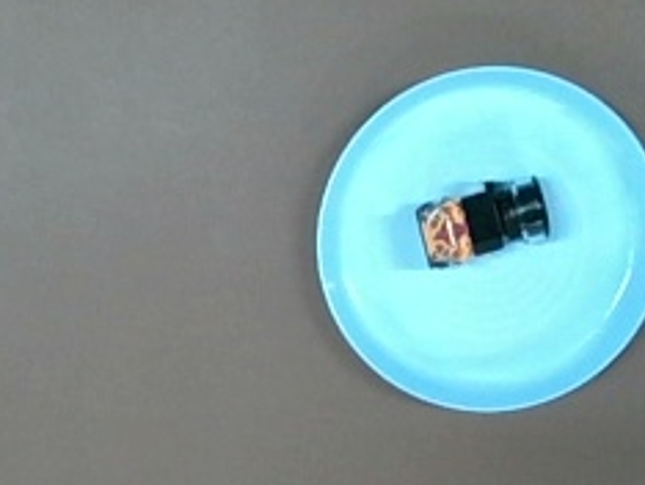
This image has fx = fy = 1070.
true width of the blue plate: 19 centimeters
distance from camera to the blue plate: 59 centimeters
